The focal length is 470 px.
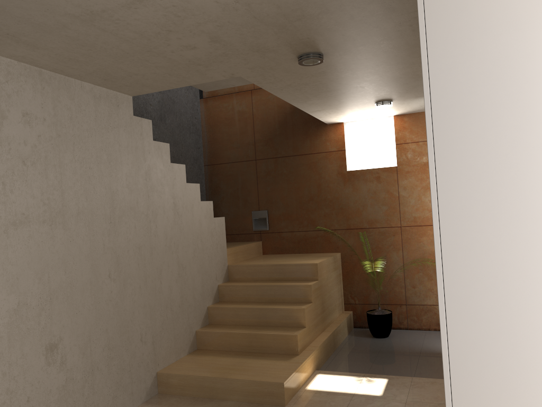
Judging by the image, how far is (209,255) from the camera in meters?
4.91

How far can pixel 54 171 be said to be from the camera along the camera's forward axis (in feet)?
10.2

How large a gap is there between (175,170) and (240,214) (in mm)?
1998

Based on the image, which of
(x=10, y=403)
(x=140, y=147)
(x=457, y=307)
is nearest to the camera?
(x=457, y=307)

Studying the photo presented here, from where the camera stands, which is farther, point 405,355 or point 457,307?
point 405,355

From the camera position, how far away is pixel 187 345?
4.42m

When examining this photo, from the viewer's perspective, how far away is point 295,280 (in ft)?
16.3

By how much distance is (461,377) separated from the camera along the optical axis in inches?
62.1

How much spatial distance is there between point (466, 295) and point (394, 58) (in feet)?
7.32

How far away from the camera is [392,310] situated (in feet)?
18.3

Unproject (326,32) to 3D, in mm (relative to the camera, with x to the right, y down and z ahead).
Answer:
(324, -1003, 2750)

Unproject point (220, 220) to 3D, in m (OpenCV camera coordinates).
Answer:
(-0.56, 0.18, 5.19)

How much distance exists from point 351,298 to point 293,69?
10.7ft

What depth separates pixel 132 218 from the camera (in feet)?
12.5

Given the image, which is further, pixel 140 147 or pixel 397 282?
pixel 397 282

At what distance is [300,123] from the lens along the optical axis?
19.6ft

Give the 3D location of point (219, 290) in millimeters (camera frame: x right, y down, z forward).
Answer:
(-553, 928, 5033)

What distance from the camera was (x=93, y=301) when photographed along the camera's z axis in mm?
3355

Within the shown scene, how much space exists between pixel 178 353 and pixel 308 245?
90.7 inches

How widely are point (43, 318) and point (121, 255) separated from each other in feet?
2.69

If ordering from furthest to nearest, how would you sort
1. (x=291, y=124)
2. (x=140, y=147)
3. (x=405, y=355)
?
(x=291, y=124)
(x=405, y=355)
(x=140, y=147)

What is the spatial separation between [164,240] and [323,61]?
207 cm
